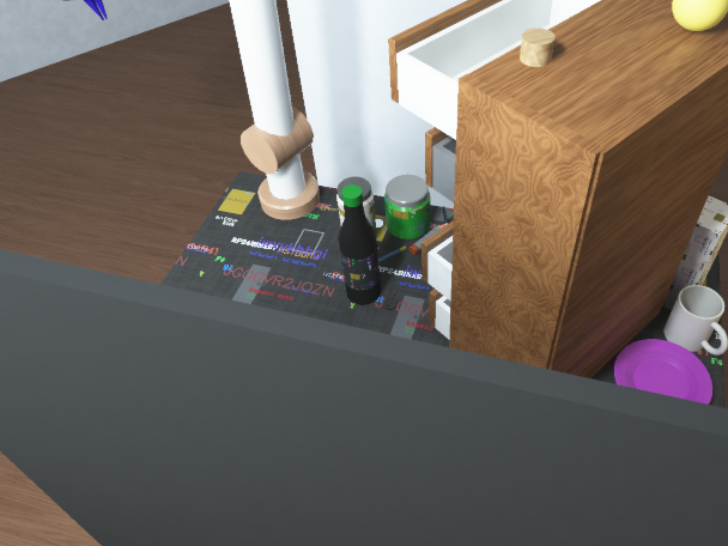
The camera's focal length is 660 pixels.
estimated depth of the bottle seen at <358, 250>: 1023 mm
depth of the ball seen at <701, 1>: 646 mm
the mug seen at <696, 327> depth value: 964 mm
the cylinder seen at <537, 47> depth value: 645 mm
